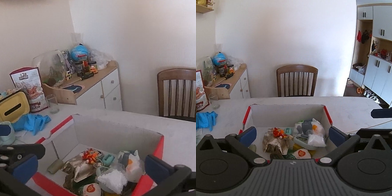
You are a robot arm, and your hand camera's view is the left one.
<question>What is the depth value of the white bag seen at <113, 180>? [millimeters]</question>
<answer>269 mm</answer>
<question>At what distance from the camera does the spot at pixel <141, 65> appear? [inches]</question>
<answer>45.7 in</answer>
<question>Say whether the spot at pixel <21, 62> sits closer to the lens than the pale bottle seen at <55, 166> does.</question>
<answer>no</answer>
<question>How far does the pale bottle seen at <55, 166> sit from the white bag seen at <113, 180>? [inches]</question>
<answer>8.2 in</answer>
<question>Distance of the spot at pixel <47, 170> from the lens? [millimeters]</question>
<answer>405 mm</answer>
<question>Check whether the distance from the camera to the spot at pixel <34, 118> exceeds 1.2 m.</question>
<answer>no</answer>
